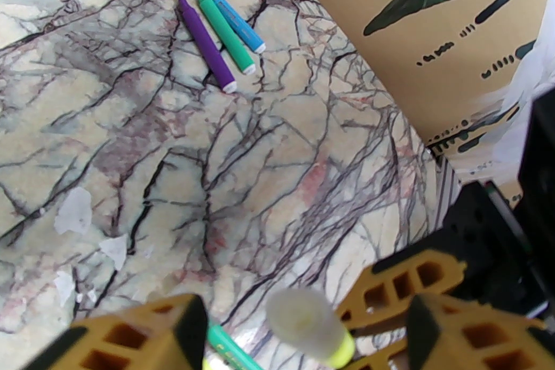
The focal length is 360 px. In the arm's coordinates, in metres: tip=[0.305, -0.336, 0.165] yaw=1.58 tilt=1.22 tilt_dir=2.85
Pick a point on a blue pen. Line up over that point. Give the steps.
Blue pen: at (230, 15)
Going straight down, the gripper lands at: (135, 320)
Error right in the image: about 0.025 m
Error up in the image: about 0.312 m
Image right, in the arm's axes = (cos(yaw), sin(yaw)) = (cos(1.58), sin(1.58)) = (-0.009, 1.000)
Image up, in the arm's axes = (-sin(yaw), cos(yaw)) = (-1.000, -0.009)
Move = error right * image right + error up * image up = 0.025 * (-0.009, 1.000) + 0.312 * (-1.000, -0.009) = (-0.312, 0.022) m
Goal = tip + move = (0.305, -0.336) + (-0.312, 0.022) = (-0.007, -0.314) m
Distance to move = sqrt((-0.312)^2 + 0.022^2) = 0.313 m
Lined up already (within 0.02 m)? 0.313 >= 0.02, so no
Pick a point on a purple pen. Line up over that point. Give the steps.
Purple pen: at (206, 41)
Going straight down, the gripper lands at: (135, 320)
Error right in the image: about 0.007 m
Error up in the image: about 0.255 m
Image right, in the arm's axes = (cos(yaw), sin(yaw)) = (cos(1.58), sin(1.58)) = (-0.009, 1.000)
Image up, in the arm's axes = (-sin(yaw), cos(yaw)) = (-1.000, -0.009)
Move = error right * image right + error up * image up = 0.007 * (-0.009, 1.000) + 0.255 * (-1.000, -0.009) = (-0.255, 0.005) m
Goal = tip + move = (0.305, -0.336) + (-0.255, 0.005) = (0.050, -0.331) m
Distance to move = sqrt((-0.255)^2 + 0.005^2) = 0.255 m
Lined up already (within 0.02 m)? 0.255 >= 0.02, so no
